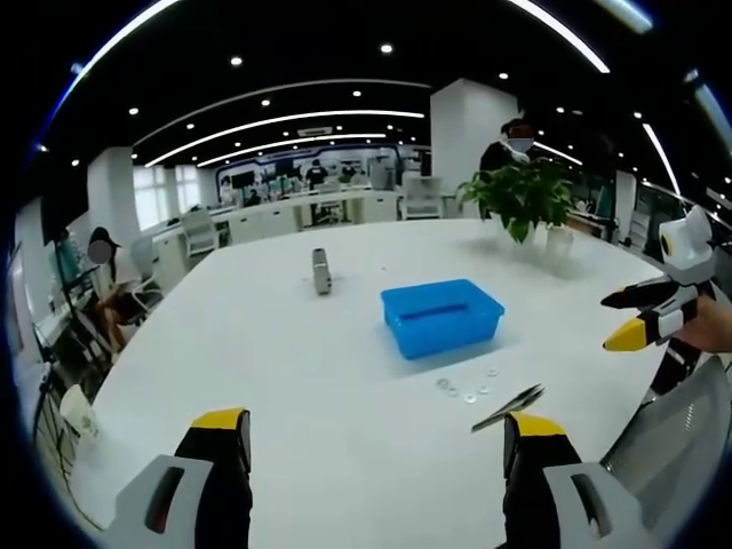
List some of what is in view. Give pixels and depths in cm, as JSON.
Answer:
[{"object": "tweezers", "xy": [509, 405], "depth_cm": 24.1}]

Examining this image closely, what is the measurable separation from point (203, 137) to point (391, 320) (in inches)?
215.21

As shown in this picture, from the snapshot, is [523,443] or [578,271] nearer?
[523,443]

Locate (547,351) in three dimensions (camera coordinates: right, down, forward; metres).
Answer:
(0.268, 0.088, 0.312)

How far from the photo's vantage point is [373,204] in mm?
2629

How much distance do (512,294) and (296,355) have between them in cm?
45.1

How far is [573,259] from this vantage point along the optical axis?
695mm

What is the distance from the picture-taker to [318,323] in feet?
1.354

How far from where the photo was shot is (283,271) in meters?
0.631

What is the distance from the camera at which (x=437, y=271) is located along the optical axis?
0.589 metres

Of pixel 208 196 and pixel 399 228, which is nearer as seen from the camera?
pixel 399 228

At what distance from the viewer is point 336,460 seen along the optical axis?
0.651 ft

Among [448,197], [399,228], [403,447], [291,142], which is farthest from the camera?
[291,142]

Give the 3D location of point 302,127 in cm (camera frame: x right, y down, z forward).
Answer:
(-168.4, -370.4, 415.5)

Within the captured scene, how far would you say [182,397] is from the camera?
243 millimetres

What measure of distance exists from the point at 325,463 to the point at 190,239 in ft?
9.863

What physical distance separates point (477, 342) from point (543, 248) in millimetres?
706

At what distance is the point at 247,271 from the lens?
655 mm
